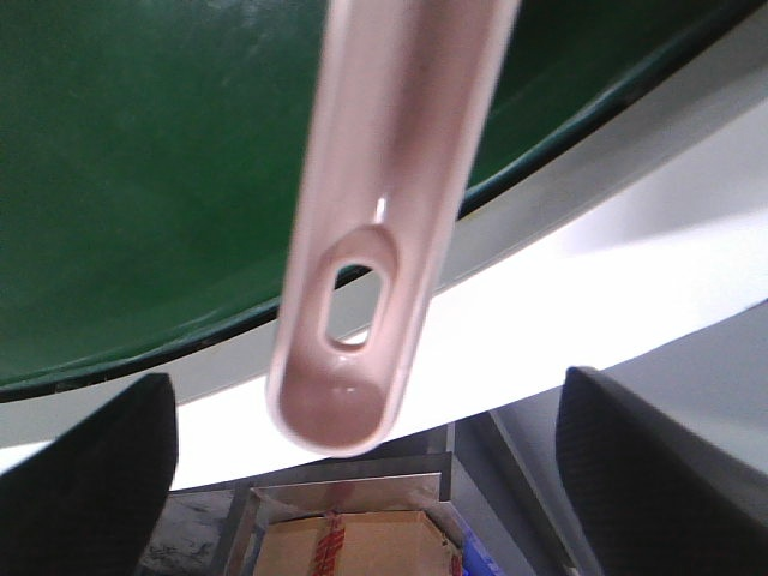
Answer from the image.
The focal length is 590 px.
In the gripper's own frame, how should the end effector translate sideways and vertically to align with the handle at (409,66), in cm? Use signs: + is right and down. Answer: [0.8, -6.6]
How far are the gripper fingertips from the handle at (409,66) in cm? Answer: 6.8
